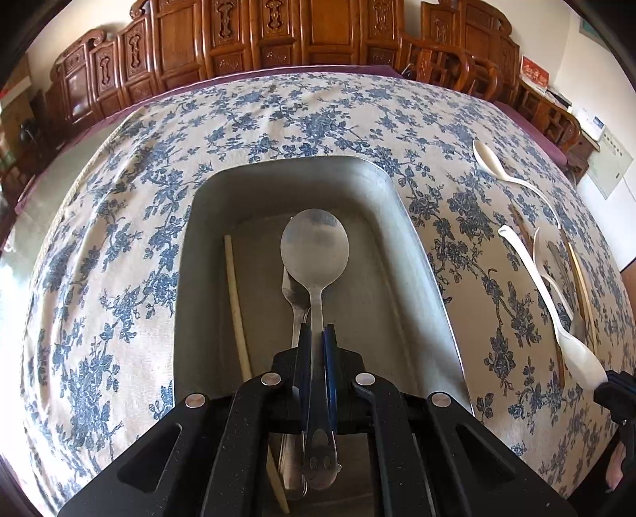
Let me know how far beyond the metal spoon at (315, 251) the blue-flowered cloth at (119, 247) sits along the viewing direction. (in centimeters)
The blue-flowered cloth at (119, 247) is farther by 2.9 centimetres.

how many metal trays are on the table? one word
one

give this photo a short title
sorting utensils on a floral tablecloth

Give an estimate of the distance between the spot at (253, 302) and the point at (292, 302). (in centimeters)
Roughly 2.6 centimetres.

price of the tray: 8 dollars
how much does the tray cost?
the tray costs 8 dollars.

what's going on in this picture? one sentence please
a black gripper reaches over a grey metal tray holding spoons and a stick, on a table with a blue floral cloth and more utensils off to the right.

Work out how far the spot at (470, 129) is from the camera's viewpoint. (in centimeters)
Looks like 31.4 centimetres.

